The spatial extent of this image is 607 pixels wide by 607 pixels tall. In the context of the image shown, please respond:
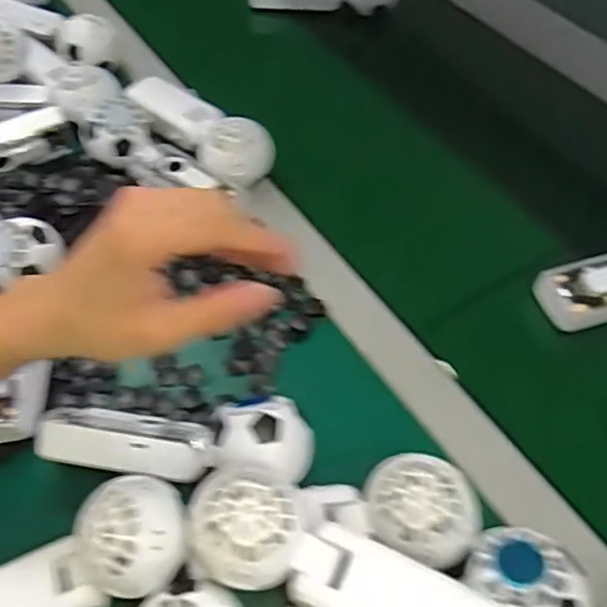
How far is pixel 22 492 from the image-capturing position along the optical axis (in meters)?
0.423

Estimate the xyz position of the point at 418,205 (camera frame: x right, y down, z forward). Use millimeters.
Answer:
(102, -92, 579)

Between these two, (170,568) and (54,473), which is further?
(54,473)

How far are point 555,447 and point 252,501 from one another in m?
0.452

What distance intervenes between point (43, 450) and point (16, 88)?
1.221ft

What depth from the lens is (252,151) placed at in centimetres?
53.7

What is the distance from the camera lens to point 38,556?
14.50 inches

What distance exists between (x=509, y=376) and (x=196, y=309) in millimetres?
474

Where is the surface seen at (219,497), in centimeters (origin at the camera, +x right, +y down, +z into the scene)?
(-4.7, 10.2, 33.5)

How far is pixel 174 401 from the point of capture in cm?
45.4

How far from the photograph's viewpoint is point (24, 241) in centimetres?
45.5

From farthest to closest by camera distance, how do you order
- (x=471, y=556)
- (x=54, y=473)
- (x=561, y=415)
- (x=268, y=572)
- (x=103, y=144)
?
(x=561, y=415) → (x=103, y=144) → (x=54, y=473) → (x=471, y=556) → (x=268, y=572)

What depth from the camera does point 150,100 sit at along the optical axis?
1.893ft

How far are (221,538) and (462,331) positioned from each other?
0.417m

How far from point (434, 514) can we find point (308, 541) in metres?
0.074

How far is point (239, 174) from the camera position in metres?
0.536

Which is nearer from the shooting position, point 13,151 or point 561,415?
point 13,151

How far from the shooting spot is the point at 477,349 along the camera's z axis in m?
0.682

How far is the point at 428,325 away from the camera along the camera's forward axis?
2.177 ft

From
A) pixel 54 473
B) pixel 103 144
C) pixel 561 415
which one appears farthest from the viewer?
pixel 561 415

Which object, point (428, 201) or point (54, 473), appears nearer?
point (54, 473)

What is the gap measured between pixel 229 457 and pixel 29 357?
0.440 feet

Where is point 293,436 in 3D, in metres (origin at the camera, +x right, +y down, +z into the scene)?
(-0.009, 0.080, 0.389)
